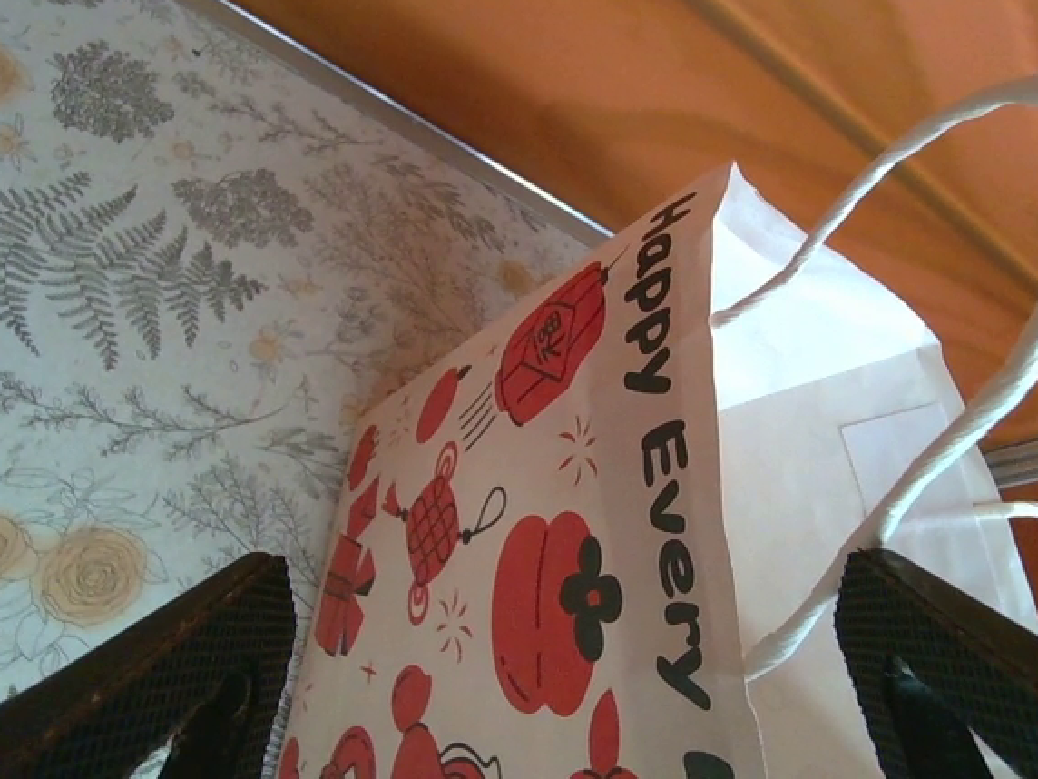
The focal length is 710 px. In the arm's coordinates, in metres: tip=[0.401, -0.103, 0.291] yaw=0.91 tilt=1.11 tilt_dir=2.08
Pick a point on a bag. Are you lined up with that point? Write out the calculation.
Bag: pixel (583, 516)
Where the gripper would land if lowered straight down: (155, 682)
Gap right in the picture ≈ 0.064 m
Gap up in the picture ≈ 0.036 m
Picture right, in the arm's axes = (cos(yaw), sin(yaw)) = (cos(0.91), sin(0.91)) = (0.614, 0.790)
Picture up, in the arm's axes = (-sin(yaw), cos(yaw)) = (-0.790, 0.614)
Move = gap right * picture right + gap up * picture up = 0.064 * (0.614, 0.790) + 0.036 * (-0.790, 0.614) = (0.011, 0.073) m
Target = tip + move = (0.401, -0.103) + (0.011, 0.073) = (0.412, -0.030) m
Distance to move = sqrt(0.011^2 + 0.073^2) = 0.074 m
Lined up (within 0.02 m)? 0.074 >= 0.02, so no
